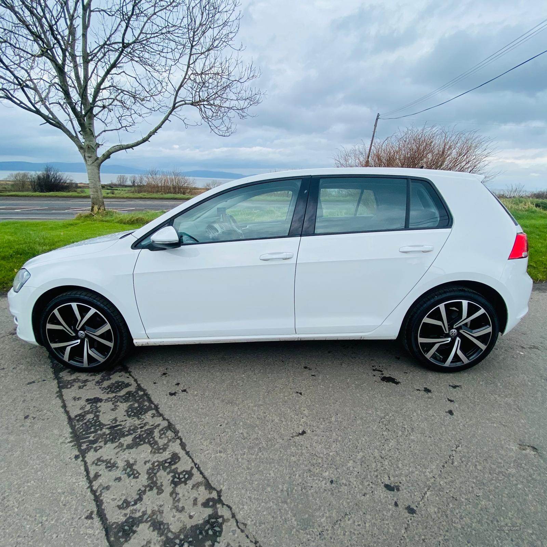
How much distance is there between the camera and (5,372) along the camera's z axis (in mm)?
2902

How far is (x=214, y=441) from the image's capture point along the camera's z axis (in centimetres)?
212

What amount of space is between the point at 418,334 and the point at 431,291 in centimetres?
38

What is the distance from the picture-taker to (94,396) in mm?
2580

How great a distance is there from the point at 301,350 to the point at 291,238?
1.21 m

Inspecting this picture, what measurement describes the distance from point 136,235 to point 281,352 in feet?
5.64

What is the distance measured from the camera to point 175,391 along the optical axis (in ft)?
8.65

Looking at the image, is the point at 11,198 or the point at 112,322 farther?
the point at 11,198

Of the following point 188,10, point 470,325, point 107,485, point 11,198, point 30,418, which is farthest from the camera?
point 11,198

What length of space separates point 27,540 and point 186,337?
1.51 metres

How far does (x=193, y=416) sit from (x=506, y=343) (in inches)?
124

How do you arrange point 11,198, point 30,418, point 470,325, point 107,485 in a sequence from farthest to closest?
point 11,198, point 470,325, point 30,418, point 107,485

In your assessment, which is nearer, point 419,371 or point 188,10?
point 419,371

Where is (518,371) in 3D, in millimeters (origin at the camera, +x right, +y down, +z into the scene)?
(2154, 860, 2896)

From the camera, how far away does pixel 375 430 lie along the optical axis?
7.21ft

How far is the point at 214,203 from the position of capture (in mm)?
2820

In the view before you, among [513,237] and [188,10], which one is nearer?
[513,237]

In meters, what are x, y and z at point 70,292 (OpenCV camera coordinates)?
(-1.71, 0.16, 2.77)

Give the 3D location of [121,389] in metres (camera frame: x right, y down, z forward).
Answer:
(-1.23, 0.94, 2.65)

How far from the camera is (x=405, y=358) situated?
10.3ft

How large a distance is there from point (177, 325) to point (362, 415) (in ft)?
5.29

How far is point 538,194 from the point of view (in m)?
22.0

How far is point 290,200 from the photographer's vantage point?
2.80m
